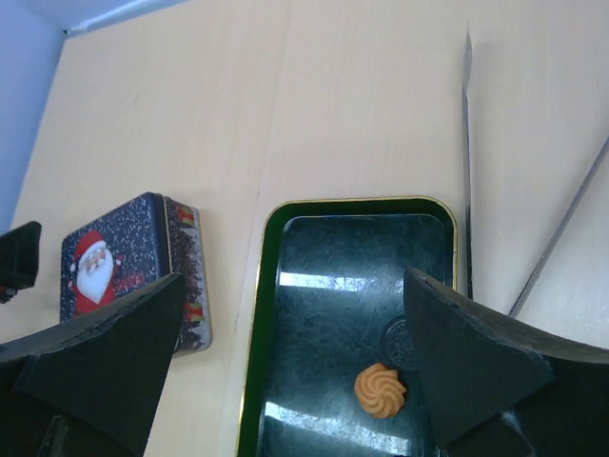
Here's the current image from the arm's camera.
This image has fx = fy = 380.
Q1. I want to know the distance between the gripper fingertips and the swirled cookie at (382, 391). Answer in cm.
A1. 20.1 cm

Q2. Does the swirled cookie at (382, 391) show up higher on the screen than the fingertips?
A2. no

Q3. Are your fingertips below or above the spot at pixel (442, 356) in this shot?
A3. above

